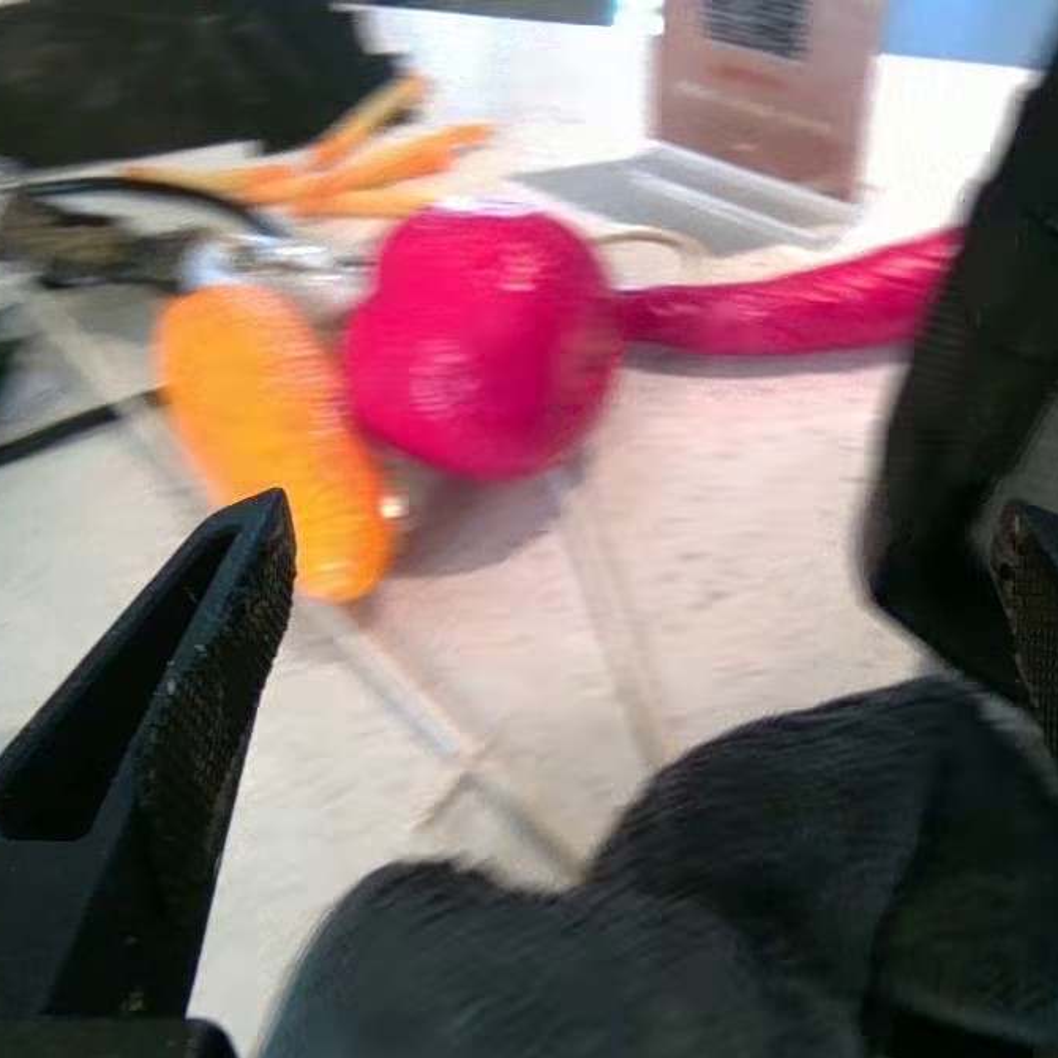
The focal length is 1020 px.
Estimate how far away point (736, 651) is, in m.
0.265
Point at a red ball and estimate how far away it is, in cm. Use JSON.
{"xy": [487, 341], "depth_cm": 25.6}
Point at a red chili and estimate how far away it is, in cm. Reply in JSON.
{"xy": [837, 305], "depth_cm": 32.6}
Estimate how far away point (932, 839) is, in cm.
19.3
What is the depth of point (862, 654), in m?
0.260
